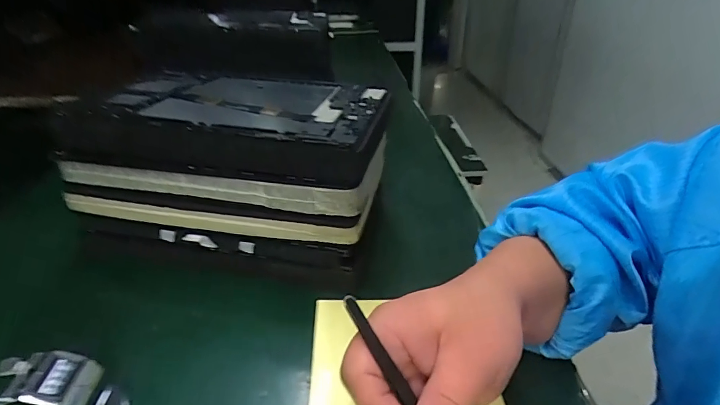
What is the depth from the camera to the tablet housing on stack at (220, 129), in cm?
35.6
